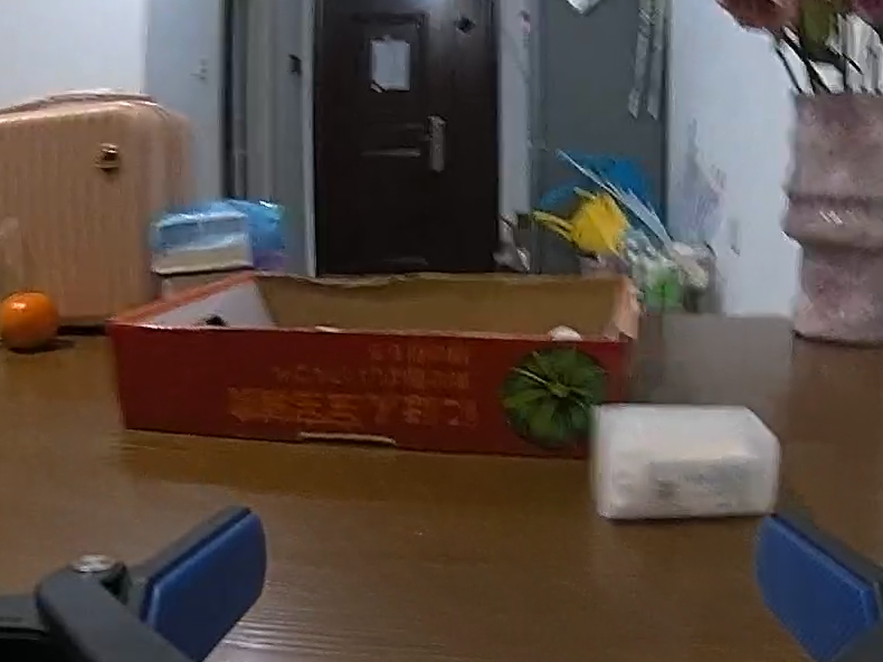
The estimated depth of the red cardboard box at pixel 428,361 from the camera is 45.3 cm.
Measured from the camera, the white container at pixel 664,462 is 36.6 cm away.
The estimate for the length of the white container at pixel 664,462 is 8.6 cm.
